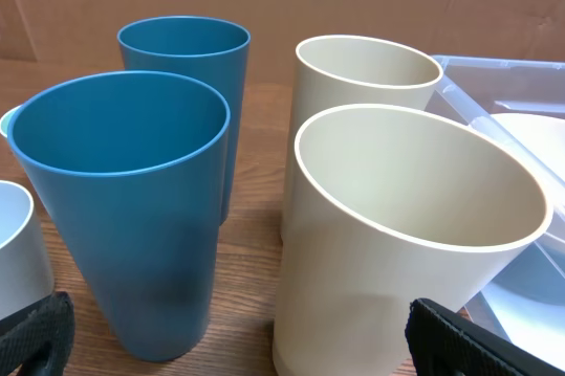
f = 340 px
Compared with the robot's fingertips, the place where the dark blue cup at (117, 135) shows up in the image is higher.
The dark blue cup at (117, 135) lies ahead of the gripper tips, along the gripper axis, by 0.110 m.
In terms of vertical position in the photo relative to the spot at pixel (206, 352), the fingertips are further up.
